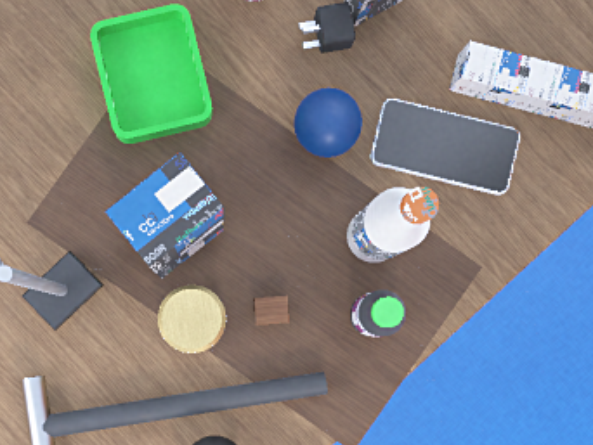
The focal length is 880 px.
Question: The surface at (x=496, y=310) is further than the box at (x=552, y=89) by how much?
Answer: 90.2 cm

Question: The surface at (x=423, y=378) is further than the ball at (x=328, y=122) by how much?
Answer: 91.9 cm

Question: how far is it the tray at (x=151, y=73) to the box at (x=552, y=89)
Answer: 43.1 cm

